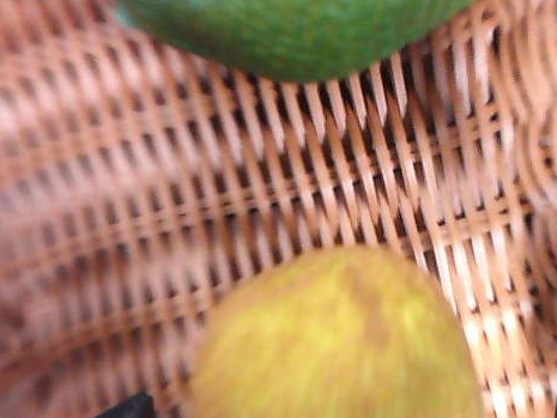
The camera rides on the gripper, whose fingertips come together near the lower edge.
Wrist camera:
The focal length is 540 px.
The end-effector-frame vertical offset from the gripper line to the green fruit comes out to 7.8 centimetres up.
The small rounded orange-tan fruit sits 3.4 centimetres from the gripper's fingertips.
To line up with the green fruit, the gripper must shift left.
